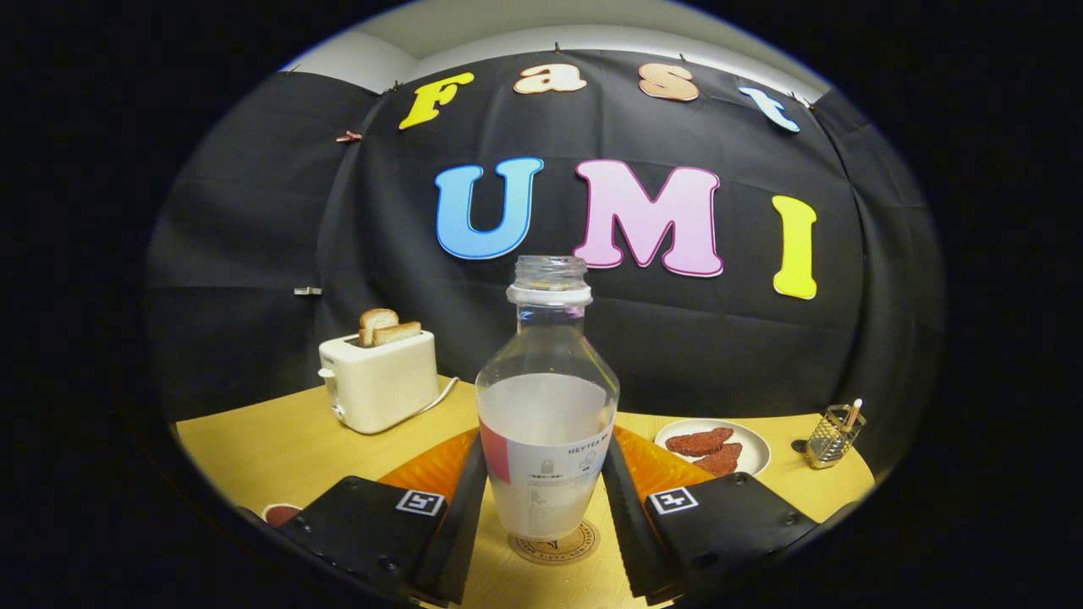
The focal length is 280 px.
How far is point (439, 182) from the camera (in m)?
0.681
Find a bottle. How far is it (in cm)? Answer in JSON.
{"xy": [547, 406], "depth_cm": 9.3}
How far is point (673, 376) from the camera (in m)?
0.571
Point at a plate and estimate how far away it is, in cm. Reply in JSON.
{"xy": [755, 452], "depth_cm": 29.1}
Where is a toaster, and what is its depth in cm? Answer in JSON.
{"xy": [378, 382], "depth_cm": 36.4}
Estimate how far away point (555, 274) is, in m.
0.096
